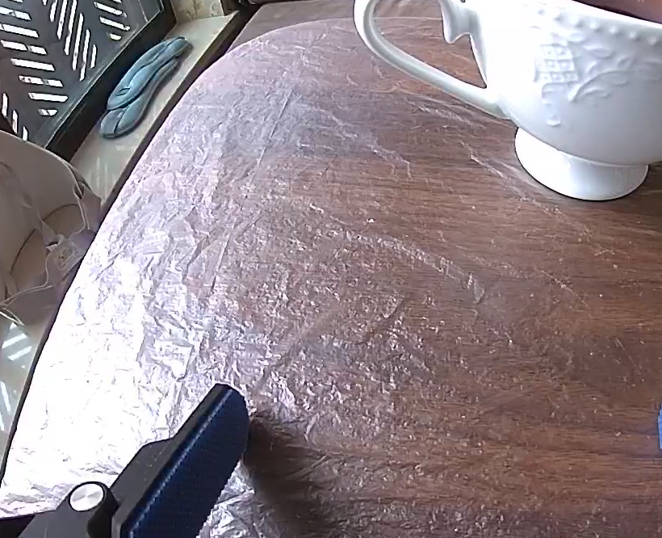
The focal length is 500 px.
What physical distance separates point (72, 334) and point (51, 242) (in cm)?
82.6

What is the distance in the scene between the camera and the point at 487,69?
0.11 meters

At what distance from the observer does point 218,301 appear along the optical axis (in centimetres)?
14.1

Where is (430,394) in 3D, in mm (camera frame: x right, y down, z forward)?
(23, 30, 114)

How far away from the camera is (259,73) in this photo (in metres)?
0.21

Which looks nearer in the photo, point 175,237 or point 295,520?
point 295,520

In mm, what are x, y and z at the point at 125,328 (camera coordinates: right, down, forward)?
(-64, 18, 143)

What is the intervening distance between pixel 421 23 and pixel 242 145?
0.339 ft

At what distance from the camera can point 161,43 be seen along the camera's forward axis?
1.16 meters

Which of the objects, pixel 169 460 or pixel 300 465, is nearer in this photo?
pixel 169 460

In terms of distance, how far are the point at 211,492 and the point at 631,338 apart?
0.11 metres

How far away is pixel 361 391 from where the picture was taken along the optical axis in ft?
0.39

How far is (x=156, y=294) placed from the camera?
148 mm

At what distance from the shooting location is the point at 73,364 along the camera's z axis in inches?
5.49

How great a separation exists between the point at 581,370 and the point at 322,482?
6.8 centimetres

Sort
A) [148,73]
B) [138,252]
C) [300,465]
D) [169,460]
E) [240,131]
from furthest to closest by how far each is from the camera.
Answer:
[148,73] > [240,131] > [138,252] > [300,465] > [169,460]

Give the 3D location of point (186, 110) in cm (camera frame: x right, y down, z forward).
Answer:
(-6.5, -6.6, 20.1)

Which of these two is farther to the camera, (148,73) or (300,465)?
(148,73)

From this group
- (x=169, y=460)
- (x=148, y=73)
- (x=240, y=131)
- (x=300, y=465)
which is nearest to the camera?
(x=169, y=460)

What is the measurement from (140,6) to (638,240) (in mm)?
1445

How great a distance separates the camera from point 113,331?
0.469 feet

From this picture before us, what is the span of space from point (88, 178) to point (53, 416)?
3.178 ft

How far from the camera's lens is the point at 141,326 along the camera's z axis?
0.14m
